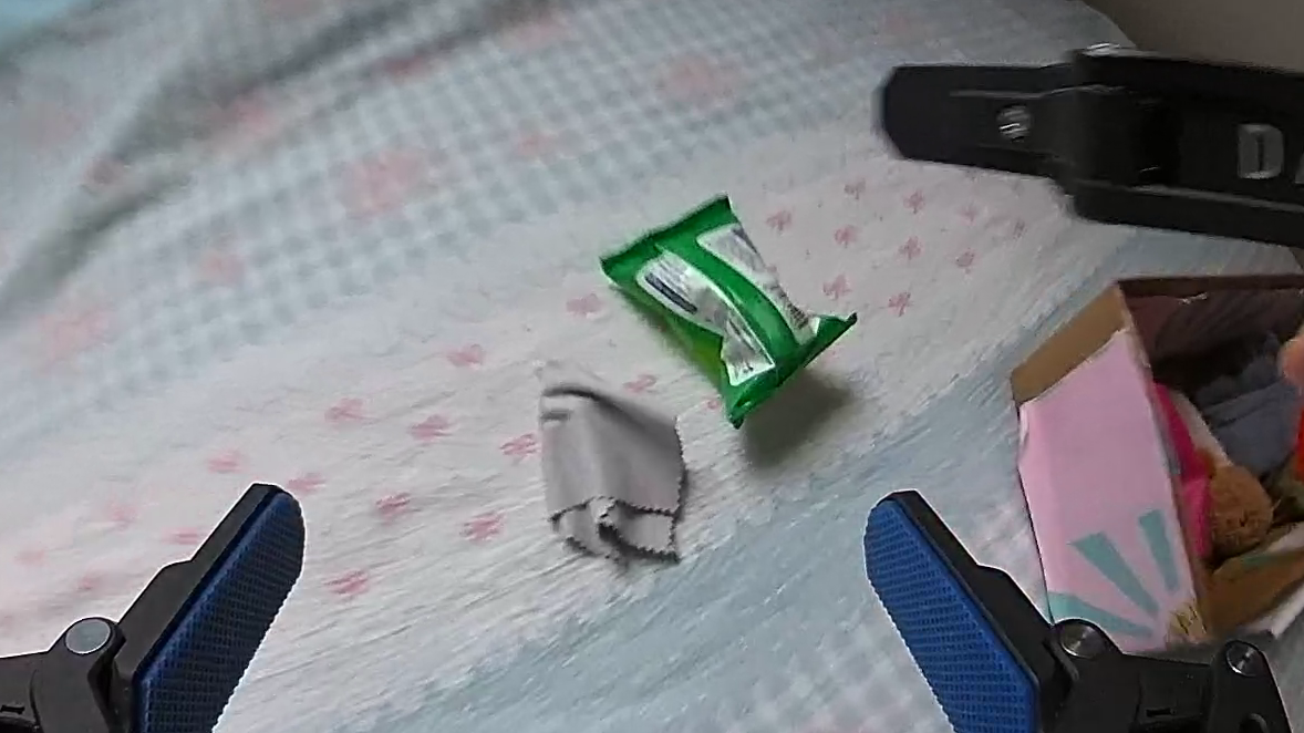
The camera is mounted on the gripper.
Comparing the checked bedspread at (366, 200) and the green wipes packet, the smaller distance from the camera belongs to the green wipes packet.
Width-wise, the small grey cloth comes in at 6 centimeters.
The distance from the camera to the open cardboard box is 23 centimeters.
